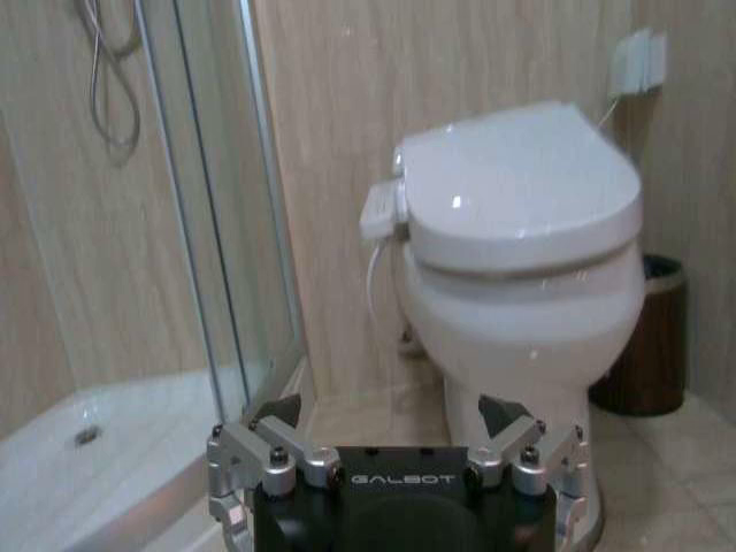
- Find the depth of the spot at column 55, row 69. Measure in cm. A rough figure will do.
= 117
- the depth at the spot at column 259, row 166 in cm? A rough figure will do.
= 117
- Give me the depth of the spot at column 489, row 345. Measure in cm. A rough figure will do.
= 54
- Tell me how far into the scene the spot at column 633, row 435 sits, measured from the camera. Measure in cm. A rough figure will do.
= 87
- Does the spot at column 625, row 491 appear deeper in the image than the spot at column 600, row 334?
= Yes.
